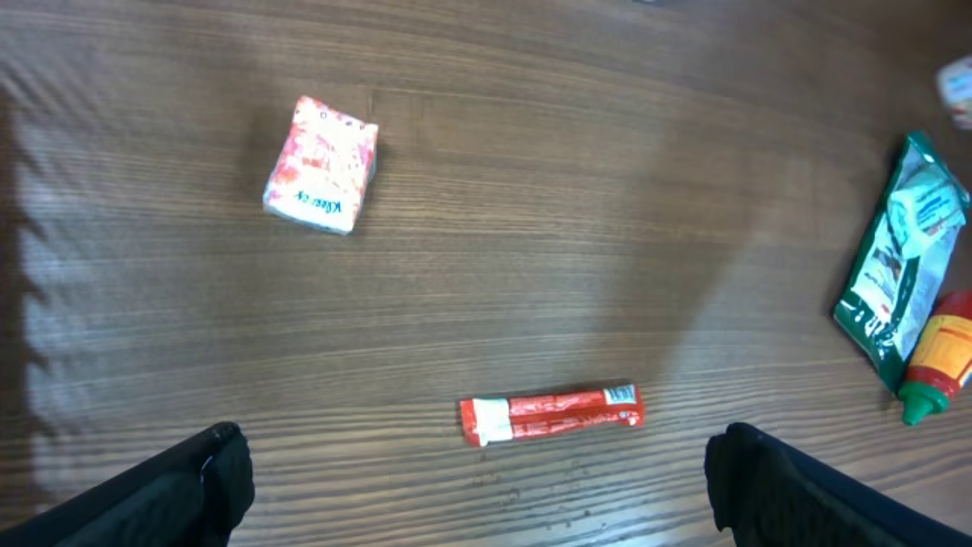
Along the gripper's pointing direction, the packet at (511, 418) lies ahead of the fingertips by 8 inches.
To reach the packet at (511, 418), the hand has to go right.
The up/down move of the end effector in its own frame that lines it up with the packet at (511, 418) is 7 inches down.
